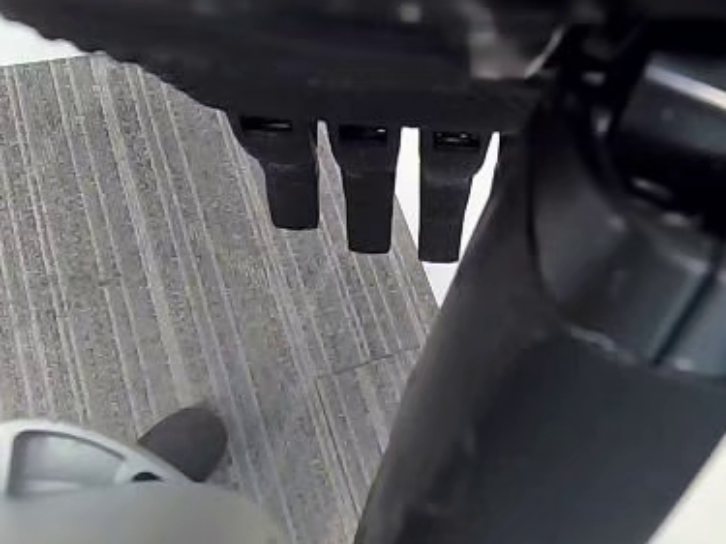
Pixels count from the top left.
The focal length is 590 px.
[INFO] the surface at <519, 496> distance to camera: 6.6 cm
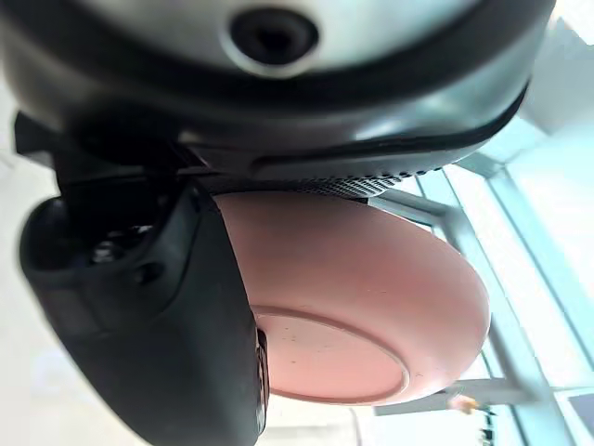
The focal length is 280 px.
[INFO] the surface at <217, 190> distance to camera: 8.3 cm
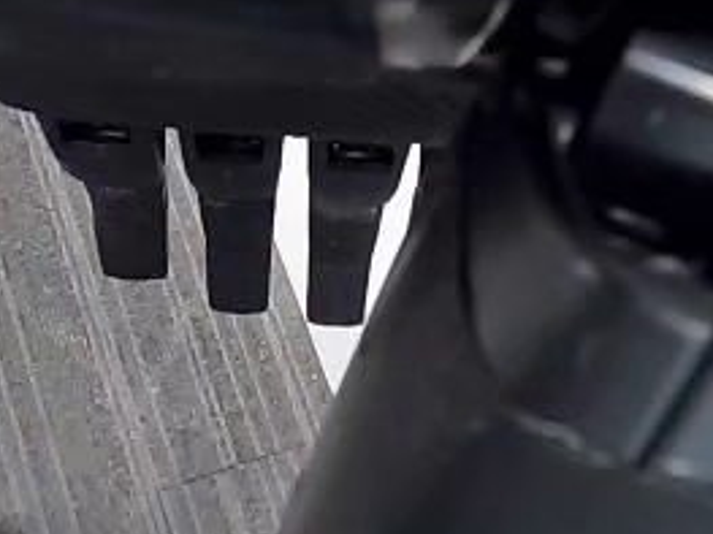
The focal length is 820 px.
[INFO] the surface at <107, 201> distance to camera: 14.3 cm
